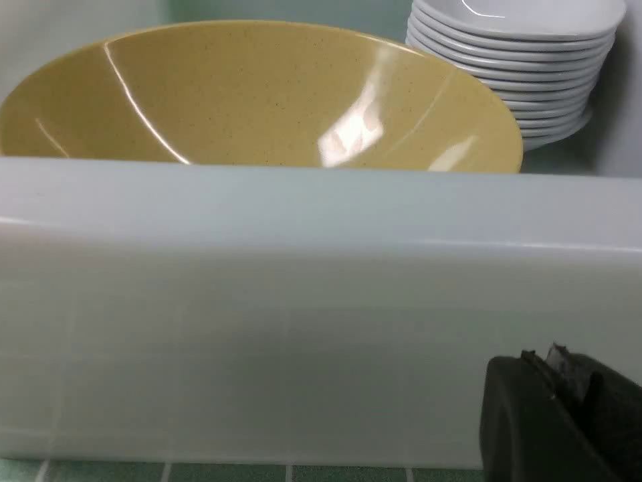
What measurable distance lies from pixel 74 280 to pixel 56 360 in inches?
1.76

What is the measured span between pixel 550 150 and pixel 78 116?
337 mm

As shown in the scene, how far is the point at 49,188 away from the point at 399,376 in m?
0.11

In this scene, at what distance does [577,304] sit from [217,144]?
242mm

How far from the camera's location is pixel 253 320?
15.3 cm

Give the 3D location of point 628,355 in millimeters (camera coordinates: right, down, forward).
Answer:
(79, 29, 157)

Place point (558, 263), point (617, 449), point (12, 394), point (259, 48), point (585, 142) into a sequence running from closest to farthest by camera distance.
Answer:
point (617, 449) → point (558, 263) → point (12, 394) → point (259, 48) → point (585, 142)

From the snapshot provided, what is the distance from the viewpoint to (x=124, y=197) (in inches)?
5.37

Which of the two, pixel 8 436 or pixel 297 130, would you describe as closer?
pixel 8 436

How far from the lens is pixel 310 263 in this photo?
0.437ft

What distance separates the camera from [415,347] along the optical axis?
6.38 inches

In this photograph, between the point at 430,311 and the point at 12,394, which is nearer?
the point at 430,311

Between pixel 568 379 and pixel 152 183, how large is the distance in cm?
9.6

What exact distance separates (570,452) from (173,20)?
586mm

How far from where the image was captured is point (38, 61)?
12.56 inches

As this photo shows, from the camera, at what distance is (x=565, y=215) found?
0.14 m

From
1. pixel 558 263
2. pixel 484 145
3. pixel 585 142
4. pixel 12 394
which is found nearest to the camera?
pixel 558 263

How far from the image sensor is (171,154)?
33.0 centimetres

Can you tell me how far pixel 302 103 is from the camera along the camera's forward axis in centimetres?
35.2

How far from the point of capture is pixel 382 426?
208 mm

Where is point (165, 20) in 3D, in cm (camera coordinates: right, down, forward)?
(-15.0, -21.3, 58.4)

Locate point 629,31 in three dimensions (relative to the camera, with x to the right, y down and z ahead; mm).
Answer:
(205, -139, 410)

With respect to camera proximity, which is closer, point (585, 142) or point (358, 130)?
point (358, 130)
